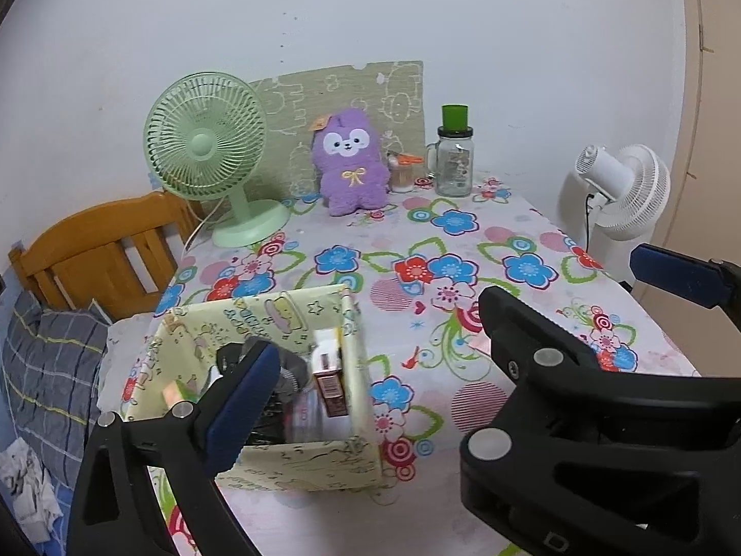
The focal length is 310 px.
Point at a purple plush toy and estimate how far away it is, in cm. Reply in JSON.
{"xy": [350, 167], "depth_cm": 57.8}
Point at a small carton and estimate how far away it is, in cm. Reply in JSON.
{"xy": [329, 381], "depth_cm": 22.4}
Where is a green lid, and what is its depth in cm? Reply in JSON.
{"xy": [455, 118], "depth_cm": 56.3}
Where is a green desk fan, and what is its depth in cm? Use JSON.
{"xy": [209, 154], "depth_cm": 39.5}
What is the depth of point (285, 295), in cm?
26.9
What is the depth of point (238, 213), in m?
0.560
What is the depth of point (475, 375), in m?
0.299
